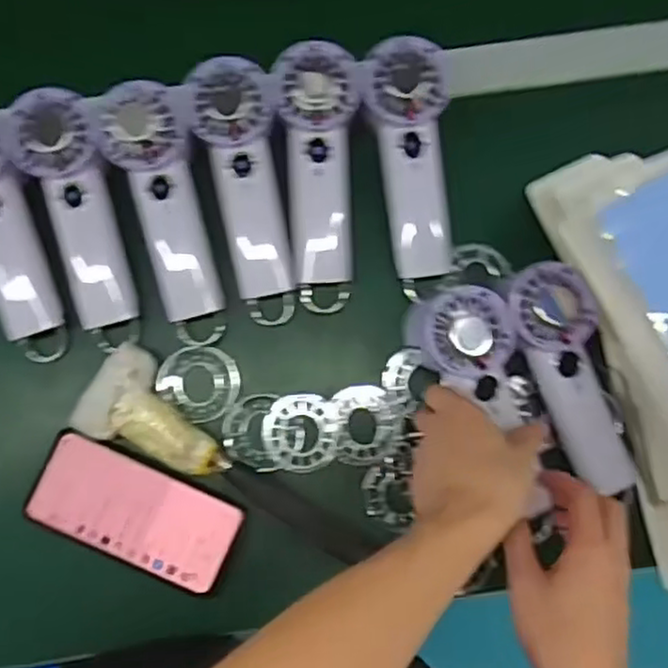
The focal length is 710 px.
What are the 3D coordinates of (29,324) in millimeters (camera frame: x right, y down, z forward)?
(-229, -7, 539)

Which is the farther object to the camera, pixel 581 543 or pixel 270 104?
pixel 270 104

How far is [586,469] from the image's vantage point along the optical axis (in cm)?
53.0

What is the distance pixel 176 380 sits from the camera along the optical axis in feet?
1.827

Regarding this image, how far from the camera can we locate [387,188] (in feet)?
1.804

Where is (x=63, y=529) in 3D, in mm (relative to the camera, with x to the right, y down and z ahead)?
(-203, 146, 536)

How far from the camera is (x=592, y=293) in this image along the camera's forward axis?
503 millimetres

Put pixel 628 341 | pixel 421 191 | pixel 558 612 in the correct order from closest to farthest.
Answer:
pixel 558 612
pixel 628 341
pixel 421 191

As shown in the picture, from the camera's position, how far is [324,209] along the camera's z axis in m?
0.553

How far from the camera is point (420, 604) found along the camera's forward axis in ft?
1.102

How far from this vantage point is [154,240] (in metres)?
0.541

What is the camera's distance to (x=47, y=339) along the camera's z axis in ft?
1.820

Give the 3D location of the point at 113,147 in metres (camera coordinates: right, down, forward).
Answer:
(-0.160, -0.135, 0.517)

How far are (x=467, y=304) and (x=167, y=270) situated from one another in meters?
0.226

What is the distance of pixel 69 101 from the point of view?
0.520m

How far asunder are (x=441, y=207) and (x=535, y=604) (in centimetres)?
28.8

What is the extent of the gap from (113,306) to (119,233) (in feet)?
0.187

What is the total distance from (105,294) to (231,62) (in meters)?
0.196

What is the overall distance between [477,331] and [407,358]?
80mm

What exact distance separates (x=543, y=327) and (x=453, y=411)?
9.5cm

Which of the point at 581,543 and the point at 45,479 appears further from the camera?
the point at 45,479

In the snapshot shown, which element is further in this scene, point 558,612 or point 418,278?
point 418,278

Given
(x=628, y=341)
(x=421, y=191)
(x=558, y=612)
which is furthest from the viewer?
(x=421, y=191)
